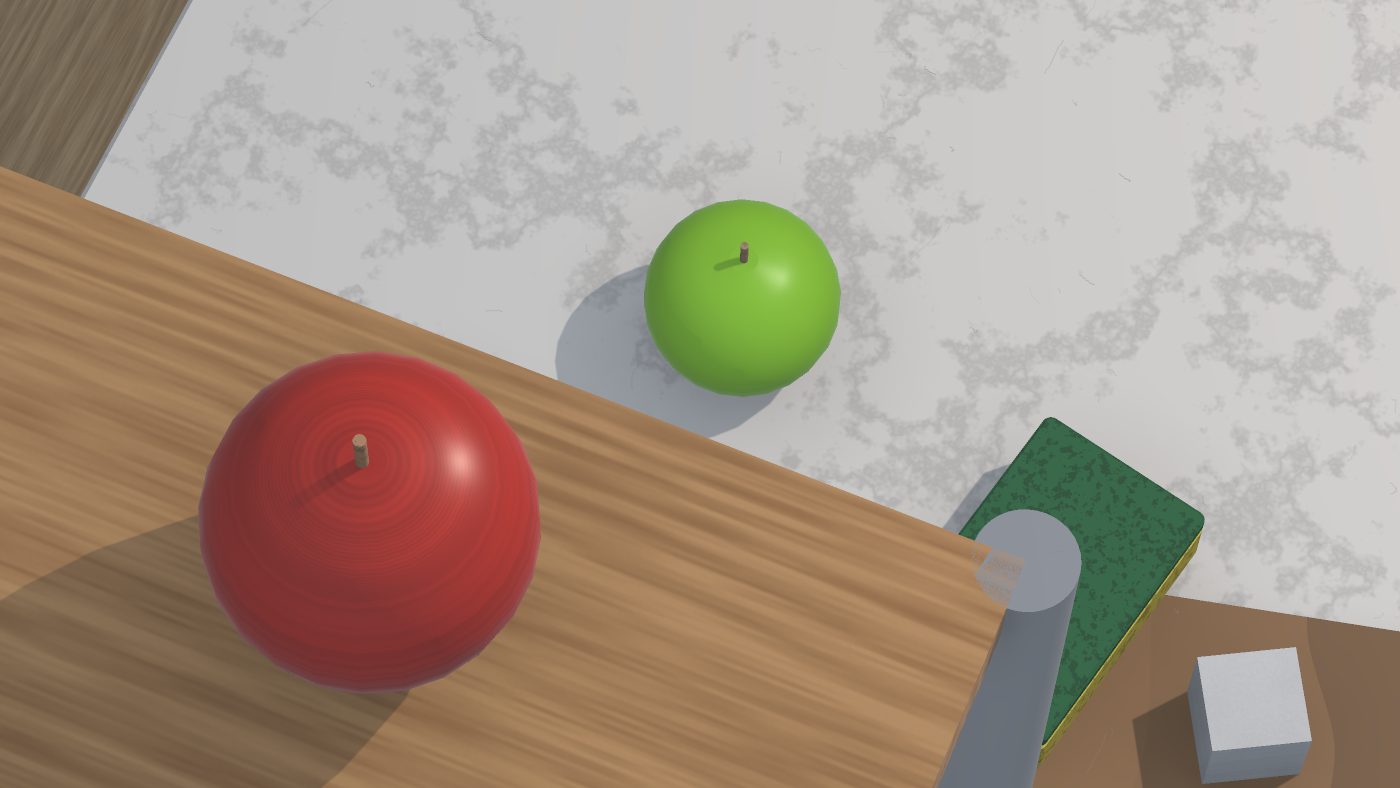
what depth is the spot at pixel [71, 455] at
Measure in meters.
0.98
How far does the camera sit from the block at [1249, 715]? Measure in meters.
1.50
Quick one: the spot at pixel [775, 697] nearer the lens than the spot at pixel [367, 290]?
Yep.
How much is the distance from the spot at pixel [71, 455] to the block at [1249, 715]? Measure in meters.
0.60
